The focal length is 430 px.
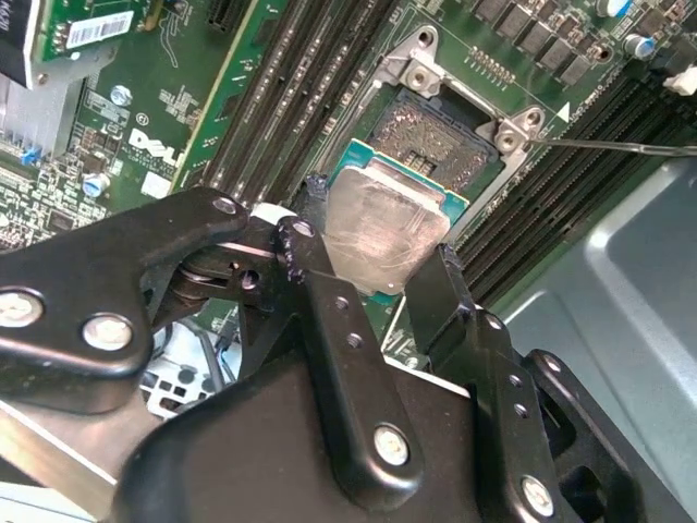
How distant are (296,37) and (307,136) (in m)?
0.038

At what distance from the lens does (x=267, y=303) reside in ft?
0.356

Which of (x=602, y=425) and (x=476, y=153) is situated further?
(x=476, y=153)

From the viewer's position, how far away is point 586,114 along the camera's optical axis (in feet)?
0.579

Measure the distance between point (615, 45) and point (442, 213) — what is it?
98 millimetres

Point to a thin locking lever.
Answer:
[610,145]

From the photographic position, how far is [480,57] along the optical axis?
16.4 cm

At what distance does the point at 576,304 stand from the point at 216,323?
188 mm

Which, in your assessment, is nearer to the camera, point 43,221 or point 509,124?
point 509,124

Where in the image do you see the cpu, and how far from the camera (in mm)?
(387, 231), 144 mm

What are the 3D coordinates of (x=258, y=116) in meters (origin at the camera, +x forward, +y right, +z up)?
(0.176, -0.036, 0.059)

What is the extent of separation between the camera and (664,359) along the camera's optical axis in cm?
15.4

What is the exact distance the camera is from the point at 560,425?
0.102 metres

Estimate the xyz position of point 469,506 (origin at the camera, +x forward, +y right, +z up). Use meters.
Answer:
(0.067, 0.019, -0.039)

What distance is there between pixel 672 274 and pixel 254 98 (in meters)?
0.180

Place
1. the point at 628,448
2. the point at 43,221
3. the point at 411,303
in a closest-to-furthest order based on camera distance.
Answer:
the point at 628,448
the point at 411,303
the point at 43,221

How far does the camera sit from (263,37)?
149mm

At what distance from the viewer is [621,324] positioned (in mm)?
174

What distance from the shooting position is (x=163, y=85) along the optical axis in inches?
6.83
